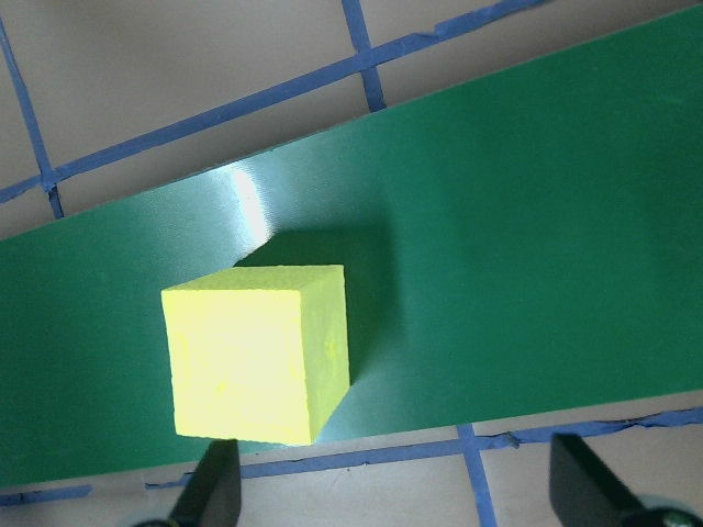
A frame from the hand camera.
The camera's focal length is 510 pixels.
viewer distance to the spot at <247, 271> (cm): 23.4
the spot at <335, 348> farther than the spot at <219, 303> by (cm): 3.7
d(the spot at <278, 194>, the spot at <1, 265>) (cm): 18.1
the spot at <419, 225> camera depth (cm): 23.2
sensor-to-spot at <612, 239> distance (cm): 21.3
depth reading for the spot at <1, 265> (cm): 29.7
